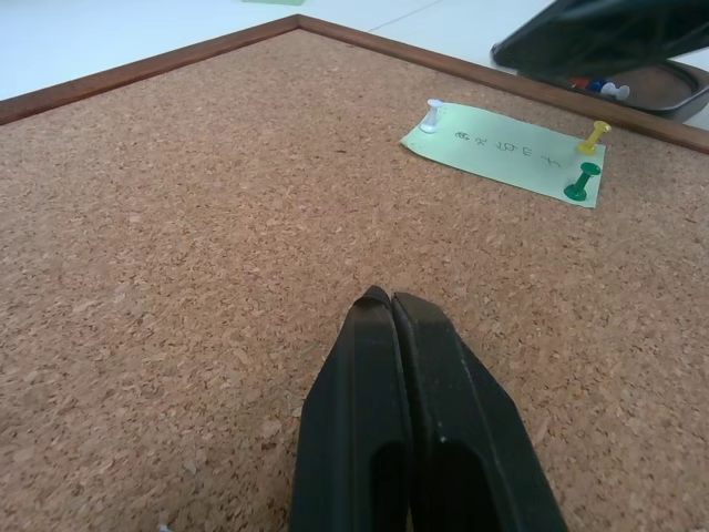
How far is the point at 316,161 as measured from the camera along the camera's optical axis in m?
0.17

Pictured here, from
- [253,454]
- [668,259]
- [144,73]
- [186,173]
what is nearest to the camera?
[253,454]

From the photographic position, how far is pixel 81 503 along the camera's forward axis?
81 mm

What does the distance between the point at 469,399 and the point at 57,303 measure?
10.7 centimetres

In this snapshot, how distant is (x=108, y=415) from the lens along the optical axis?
0.09 meters

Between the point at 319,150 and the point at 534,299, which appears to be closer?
the point at 534,299

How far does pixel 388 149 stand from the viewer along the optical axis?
0.18 m

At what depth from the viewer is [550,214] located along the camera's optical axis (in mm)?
149

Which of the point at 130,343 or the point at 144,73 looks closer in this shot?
the point at 130,343

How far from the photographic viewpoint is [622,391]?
10.1 centimetres

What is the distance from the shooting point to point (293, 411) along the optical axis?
3.74 inches

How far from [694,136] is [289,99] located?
0.18 m

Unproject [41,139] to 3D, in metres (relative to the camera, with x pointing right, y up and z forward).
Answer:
(-0.125, 0.052, 0.173)

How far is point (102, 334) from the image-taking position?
107 mm

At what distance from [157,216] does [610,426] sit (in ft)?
0.45

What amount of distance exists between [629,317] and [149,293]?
0.13 m

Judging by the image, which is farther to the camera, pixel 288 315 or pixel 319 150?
pixel 319 150

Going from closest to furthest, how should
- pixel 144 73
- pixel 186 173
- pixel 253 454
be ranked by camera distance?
pixel 253 454 < pixel 186 173 < pixel 144 73

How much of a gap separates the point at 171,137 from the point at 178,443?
0.13 m

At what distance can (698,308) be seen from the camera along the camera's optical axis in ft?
0.40

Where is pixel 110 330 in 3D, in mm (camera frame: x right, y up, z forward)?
(-60, -15, 108)

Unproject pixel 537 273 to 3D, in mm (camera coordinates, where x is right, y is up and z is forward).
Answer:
(54, -1, 128)

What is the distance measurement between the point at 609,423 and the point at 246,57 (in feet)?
0.80
